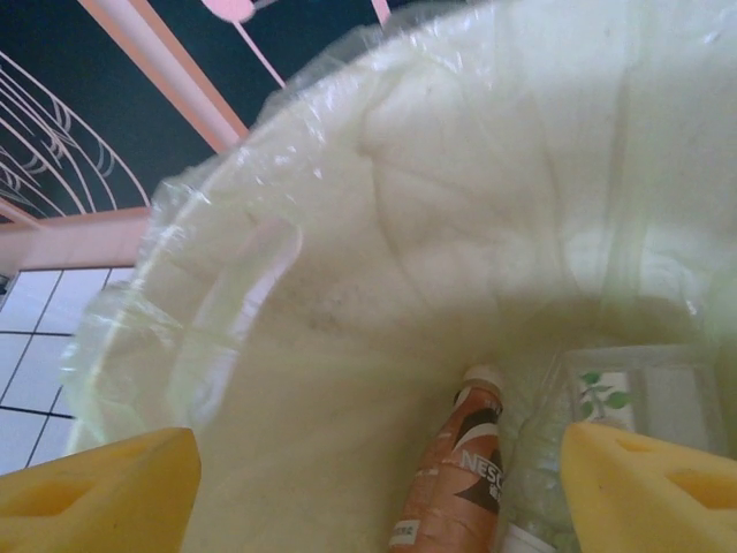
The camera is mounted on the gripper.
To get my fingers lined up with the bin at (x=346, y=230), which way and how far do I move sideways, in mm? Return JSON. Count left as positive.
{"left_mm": 12}
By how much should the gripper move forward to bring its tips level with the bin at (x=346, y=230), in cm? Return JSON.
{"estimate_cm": 11.4}
